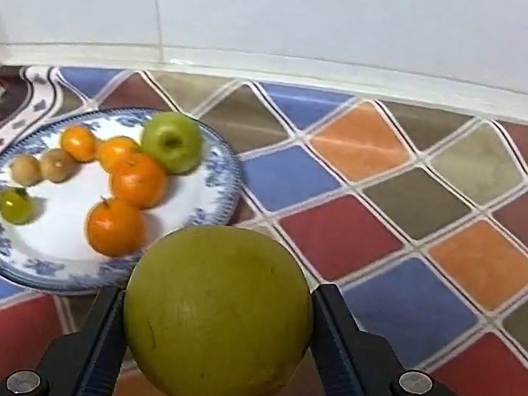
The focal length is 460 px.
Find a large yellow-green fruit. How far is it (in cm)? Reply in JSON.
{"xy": [217, 317], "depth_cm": 9.8}
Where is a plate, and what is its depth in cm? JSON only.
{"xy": [212, 195], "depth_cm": 33.2}
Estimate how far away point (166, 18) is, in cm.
42.1
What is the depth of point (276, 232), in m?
0.32
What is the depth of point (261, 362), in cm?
9.8
